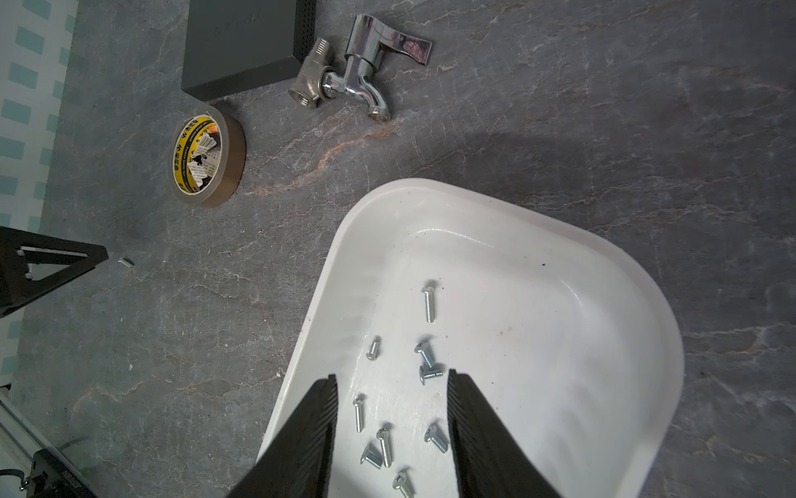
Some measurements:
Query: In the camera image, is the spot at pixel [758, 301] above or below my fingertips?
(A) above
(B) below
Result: A
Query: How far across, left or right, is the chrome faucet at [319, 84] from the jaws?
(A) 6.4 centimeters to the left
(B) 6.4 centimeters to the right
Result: A
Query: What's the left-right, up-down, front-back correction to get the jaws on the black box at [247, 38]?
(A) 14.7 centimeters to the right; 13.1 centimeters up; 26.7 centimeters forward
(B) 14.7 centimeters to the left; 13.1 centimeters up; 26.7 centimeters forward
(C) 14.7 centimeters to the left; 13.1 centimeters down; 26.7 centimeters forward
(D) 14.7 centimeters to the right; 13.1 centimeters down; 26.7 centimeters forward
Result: B
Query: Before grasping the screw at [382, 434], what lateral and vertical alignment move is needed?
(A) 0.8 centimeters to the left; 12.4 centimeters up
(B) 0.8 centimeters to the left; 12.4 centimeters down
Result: B
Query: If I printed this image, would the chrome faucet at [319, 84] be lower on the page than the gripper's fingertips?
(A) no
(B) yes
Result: A
